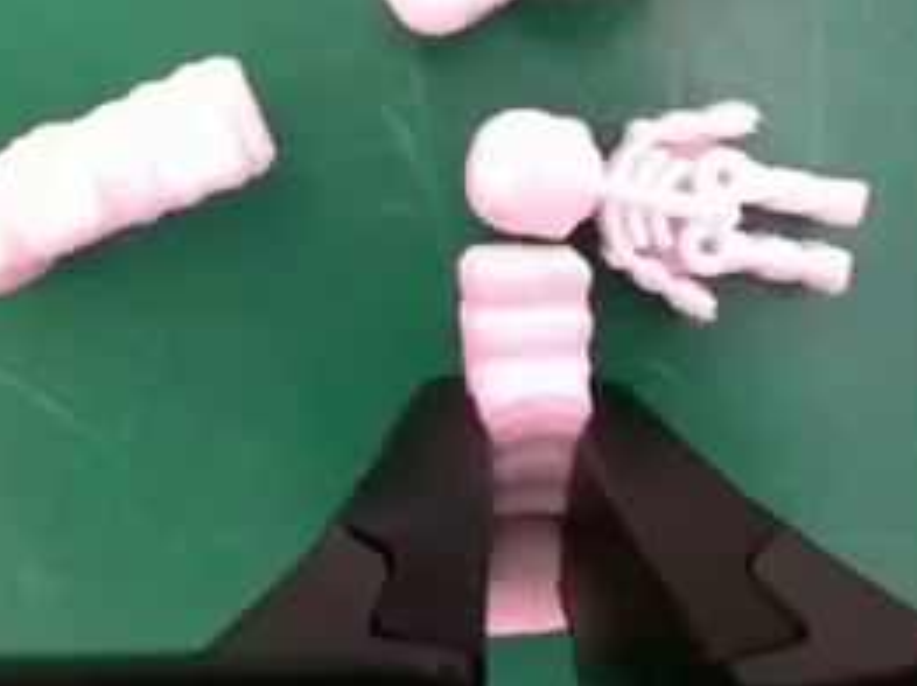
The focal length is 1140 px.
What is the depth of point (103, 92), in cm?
11.1
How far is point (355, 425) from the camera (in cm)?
11.1
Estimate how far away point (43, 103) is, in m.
0.112
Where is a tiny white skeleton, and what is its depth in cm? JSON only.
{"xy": [670, 194], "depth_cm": 10.0}
